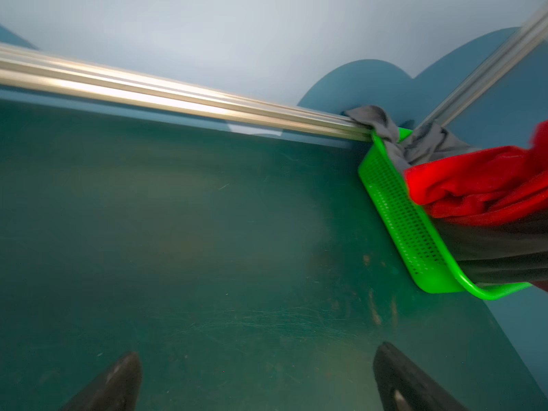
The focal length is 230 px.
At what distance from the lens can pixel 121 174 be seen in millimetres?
313

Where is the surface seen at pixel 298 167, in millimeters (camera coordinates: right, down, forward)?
(49, -72, 494)

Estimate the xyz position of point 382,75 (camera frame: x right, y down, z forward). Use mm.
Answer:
(219, -246, 504)

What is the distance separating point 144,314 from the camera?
0.793 ft

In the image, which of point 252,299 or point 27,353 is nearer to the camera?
point 27,353

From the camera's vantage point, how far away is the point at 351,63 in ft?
1.494

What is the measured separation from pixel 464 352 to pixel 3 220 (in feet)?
2.343

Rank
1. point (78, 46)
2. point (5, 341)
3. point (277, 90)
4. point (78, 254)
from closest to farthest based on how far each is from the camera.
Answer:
point (5, 341) < point (78, 254) < point (78, 46) < point (277, 90)

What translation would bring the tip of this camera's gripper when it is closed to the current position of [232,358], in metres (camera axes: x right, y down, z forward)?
(-0.041, 0.115, 0.170)

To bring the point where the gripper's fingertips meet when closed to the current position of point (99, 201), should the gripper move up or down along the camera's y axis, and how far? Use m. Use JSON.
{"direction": "up", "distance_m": 0.059}

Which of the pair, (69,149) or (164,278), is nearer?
(164,278)

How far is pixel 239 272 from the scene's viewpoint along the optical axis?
1.046ft

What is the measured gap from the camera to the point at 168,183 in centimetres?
33.9

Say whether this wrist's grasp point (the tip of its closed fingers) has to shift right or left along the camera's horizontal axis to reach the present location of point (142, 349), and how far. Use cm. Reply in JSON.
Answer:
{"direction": "left", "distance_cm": 13.1}

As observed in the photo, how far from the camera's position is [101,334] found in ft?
0.711

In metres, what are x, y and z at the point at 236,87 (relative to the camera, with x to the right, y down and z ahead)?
(-0.070, -0.195, 0.414)

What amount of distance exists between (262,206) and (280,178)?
3.16 inches

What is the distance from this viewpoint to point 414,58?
1.623ft

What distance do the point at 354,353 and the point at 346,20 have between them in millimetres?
478

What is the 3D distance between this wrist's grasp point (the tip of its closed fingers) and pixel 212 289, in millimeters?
217

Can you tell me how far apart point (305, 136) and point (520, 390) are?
60.9 cm

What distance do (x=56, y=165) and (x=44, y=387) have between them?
0.238 m

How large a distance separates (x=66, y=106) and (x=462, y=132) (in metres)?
0.841

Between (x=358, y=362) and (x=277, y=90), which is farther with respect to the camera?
(x=277, y=90)

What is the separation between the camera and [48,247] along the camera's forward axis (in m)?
0.233

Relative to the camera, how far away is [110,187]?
296 mm

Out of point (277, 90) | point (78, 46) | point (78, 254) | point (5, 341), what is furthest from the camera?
point (277, 90)
